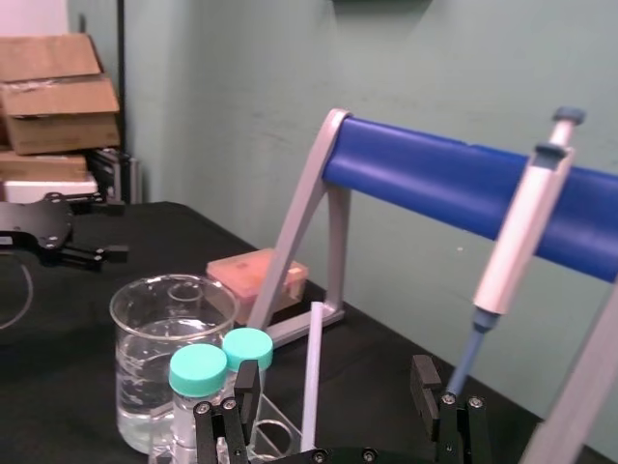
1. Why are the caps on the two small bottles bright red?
They aren't red; the caps on the two bottles are turquoise.
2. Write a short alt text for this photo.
A robot gripper reaches over a black-covered table with laboratory items in front of a pale green wall.
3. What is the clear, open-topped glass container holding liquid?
A beaker
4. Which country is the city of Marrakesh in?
Morocco
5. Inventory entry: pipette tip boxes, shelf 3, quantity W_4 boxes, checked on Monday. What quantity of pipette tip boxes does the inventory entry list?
The entry lists W_4 boxes.
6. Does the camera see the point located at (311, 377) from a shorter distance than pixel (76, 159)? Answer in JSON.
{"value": true}
